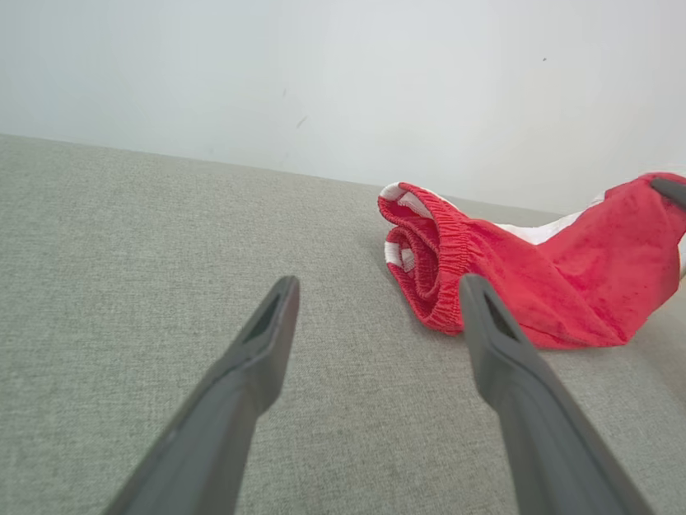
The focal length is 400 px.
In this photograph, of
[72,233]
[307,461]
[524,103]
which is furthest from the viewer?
[524,103]

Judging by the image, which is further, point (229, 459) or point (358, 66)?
point (358, 66)

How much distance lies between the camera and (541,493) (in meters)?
0.057

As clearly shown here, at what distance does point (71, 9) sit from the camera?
472 mm

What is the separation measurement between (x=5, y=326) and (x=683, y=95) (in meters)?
1.068

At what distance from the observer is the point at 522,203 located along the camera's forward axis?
2.610 feet

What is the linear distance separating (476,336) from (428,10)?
0.610m

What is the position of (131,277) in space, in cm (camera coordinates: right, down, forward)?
(-11.4, 1.1, 22.2)

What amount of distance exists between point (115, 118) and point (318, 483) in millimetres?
552

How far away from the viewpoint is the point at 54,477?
0.138 meters

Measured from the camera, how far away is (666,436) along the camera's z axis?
0.808 feet

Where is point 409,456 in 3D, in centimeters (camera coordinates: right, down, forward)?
(3.1, 9.4, 18.1)

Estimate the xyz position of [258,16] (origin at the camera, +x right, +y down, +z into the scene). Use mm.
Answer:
(-107, -306, 522)

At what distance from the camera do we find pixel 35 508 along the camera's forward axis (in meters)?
0.129

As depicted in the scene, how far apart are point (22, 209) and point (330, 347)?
20.2cm

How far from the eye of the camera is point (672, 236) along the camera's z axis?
11.57 inches

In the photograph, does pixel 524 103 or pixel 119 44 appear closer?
pixel 119 44

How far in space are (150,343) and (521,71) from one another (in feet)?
2.263

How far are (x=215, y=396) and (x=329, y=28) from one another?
0.582m

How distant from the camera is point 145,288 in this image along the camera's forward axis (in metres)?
0.218

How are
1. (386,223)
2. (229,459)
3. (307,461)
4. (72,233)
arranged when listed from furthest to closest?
1. (386,223)
2. (72,233)
3. (307,461)
4. (229,459)

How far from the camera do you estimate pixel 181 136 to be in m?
0.577
